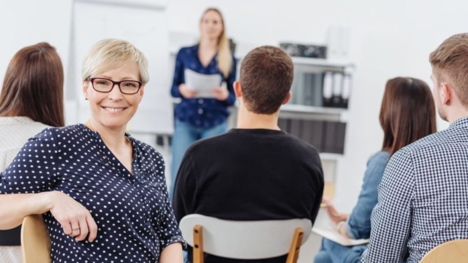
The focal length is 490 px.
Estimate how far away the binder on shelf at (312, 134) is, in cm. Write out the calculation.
Edges: (318, 120), (318, 151)
Physical span ~ 26.4 cm
Span in pixels = 151 - 120 = 31 px
Distance from the camera = focal length * physical span / span in pixels = 490 * 26.4 / 31 = 417.3 cm
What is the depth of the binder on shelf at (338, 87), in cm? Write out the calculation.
Edges: (337, 73), (336, 106)
Physical span ~ 28.5 cm
Span in pixels = sqrt((337 - 336)**2 + (106 - 73)**2) = 33 px
Distance from the camera = focal length * physical span / span in pixels = 490 * 28.5 / 33 = 423.2 cm
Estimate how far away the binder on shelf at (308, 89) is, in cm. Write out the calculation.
Edges: (309, 73), (308, 105)
Physical span ~ 27.8 cm
Span in pixels = sqrt((309 - 308)**2 + (105 - 73)**2) = 32 px
Distance from the camera = focal length * physical span / span in pixels = 490 * 27.8 / 32 = 425.7 cm
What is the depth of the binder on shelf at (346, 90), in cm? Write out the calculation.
Edges: (347, 73), (343, 108)
Physical span ~ 29.7 cm
Span in pixels = sqrt((347 - 343)**2 + (108 - 73)**2) = 35 px
Distance from the camera = focal length * physical span / span in pixels = 490 * 29.7 / 35 = 415.8 cm
